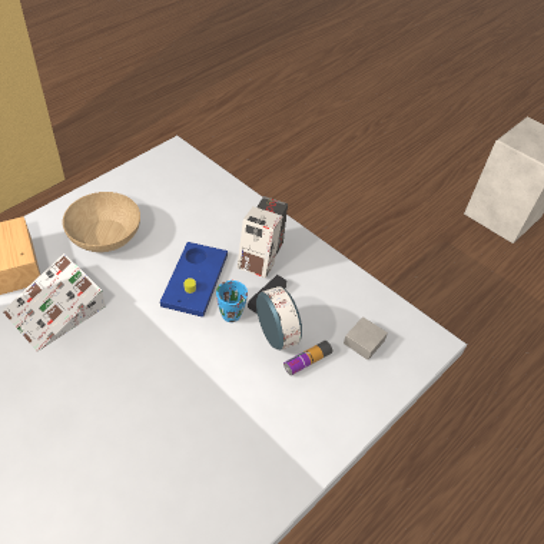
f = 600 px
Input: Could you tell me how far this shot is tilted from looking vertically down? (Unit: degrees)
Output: ~40 deg
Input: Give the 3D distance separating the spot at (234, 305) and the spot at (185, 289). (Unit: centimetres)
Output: ~9.8 cm
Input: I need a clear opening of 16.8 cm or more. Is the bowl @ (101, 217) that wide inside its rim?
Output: no
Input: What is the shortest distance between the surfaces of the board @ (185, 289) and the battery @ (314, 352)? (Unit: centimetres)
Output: ~14.1 cm
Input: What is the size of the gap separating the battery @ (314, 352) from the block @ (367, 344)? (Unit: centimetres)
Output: ~2.7 cm
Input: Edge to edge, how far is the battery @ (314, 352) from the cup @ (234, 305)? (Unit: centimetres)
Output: ~9.6 cm
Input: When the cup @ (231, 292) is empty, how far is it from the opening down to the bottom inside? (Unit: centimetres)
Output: ~5.1 cm
